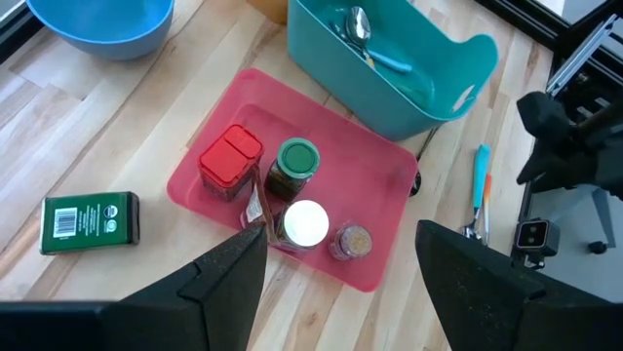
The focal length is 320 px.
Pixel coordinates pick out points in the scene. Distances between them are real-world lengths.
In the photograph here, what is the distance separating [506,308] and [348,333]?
36.8cm

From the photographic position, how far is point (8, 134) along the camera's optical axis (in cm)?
35.9

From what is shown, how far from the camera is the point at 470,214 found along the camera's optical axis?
0.482 metres

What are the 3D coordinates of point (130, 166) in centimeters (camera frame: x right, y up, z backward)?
(-21.9, 1.1, -38.1)

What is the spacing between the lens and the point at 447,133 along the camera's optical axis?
0.517 meters

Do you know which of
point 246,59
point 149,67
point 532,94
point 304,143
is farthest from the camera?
point 246,59

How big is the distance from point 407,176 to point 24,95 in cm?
47.7

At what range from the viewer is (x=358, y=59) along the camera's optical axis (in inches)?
13.88

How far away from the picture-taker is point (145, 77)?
416mm

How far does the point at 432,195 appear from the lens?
0.476 meters

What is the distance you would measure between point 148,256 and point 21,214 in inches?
5.45

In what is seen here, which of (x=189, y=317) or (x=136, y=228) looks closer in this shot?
(x=189, y=317)

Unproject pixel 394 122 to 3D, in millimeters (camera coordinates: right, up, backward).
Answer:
(104, 66, -395)

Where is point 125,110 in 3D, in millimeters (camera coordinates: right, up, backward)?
(-234, 82, -398)

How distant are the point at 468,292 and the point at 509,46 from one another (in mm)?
706

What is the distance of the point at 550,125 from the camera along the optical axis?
1.094ft

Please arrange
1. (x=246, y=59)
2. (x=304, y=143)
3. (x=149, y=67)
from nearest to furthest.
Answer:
(x=304, y=143), (x=149, y=67), (x=246, y=59)

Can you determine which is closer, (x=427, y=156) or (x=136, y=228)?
(x=136, y=228)

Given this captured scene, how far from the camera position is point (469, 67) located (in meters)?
0.458

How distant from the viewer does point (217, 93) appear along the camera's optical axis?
43.5cm

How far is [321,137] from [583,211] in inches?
73.16

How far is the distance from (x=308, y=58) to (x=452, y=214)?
0.311 metres

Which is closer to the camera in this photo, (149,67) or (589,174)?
(589,174)
